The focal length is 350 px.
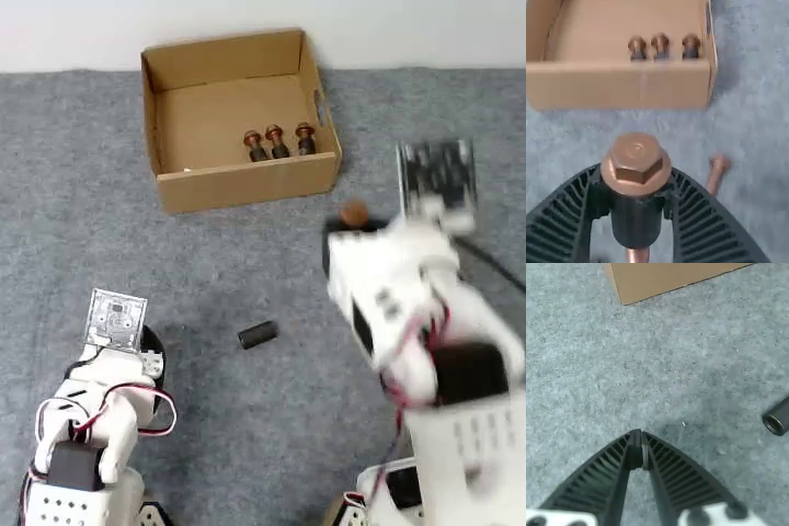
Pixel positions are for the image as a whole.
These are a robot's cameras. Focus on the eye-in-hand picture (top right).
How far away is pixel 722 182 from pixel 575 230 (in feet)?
0.796

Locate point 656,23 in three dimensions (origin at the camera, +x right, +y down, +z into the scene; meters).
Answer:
(-0.001, -0.134, 0.426)

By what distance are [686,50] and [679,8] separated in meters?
0.084

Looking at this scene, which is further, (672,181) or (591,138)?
(591,138)

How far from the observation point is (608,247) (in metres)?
0.303

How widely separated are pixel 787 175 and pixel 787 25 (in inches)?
7.55

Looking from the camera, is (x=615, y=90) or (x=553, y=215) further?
(x=615, y=90)

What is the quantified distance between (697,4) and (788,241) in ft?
0.957

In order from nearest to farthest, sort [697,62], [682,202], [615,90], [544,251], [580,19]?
[544,251] < [682,202] < [697,62] < [615,90] < [580,19]

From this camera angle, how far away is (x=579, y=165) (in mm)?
341

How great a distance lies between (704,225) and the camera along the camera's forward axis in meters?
0.099

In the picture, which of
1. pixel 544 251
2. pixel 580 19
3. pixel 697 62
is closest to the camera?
pixel 544 251

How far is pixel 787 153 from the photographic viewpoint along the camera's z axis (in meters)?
0.334

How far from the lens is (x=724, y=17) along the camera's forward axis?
1.399 ft

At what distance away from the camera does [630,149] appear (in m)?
0.116

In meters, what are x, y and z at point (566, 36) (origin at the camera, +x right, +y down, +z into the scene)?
(-0.111, -0.116, 0.423)

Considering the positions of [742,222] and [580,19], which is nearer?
[742,222]

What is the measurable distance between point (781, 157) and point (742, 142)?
0.124 ft

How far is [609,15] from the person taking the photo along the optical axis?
1.436 ft

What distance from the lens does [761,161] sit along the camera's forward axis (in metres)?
0.332

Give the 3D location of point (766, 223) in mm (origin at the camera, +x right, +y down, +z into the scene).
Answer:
(92, 78, 305)

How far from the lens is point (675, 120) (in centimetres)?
35.9

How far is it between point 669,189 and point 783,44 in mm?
336
